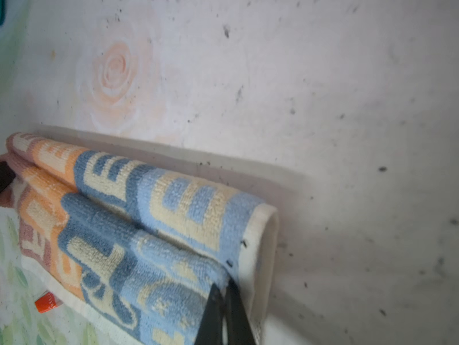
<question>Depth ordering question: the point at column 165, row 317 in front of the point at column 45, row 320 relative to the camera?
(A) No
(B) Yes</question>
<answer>B</answer>
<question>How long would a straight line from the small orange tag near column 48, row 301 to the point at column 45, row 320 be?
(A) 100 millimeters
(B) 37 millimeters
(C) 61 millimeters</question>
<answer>B</answer>
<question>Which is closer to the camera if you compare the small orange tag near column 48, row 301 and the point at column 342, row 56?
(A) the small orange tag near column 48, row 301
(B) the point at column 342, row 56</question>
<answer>B</answer>
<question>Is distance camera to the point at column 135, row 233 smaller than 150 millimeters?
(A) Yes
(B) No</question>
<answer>A</answer>
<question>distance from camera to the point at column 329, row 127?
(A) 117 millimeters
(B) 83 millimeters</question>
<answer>B</answer>
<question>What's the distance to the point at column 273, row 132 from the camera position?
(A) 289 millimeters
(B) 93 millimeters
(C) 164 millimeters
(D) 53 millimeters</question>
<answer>B</answer>
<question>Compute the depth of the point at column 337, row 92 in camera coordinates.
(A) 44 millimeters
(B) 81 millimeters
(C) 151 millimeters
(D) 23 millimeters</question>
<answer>B</answer>
